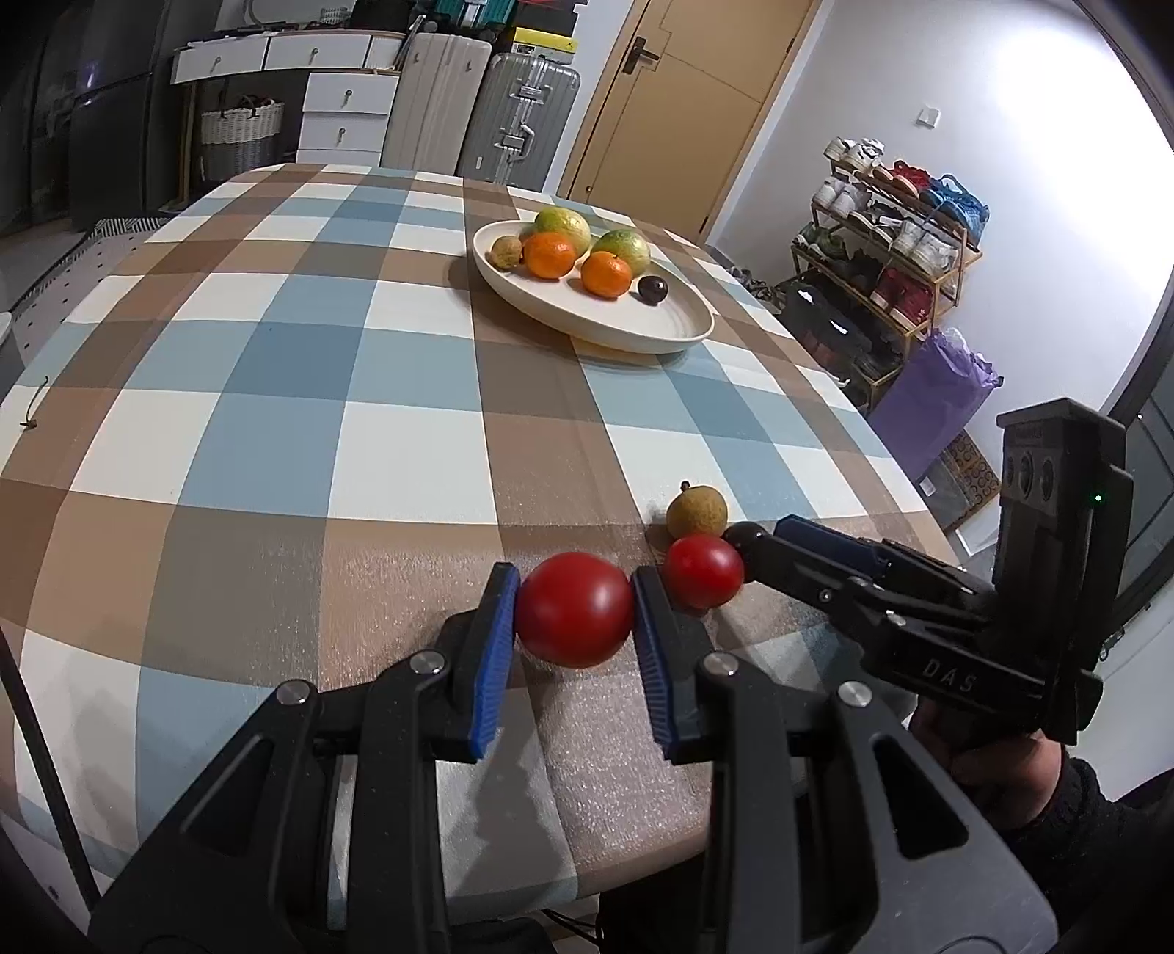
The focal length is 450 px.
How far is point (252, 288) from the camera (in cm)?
22.5
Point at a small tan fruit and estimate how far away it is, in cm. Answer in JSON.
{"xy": [698, 508], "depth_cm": 18.2}
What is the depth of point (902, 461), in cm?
120.3
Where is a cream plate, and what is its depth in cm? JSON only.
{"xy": [544, 303], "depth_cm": 25.9}
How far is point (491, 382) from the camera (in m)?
0.233
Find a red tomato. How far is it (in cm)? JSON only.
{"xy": [572, 610], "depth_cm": 10.5}
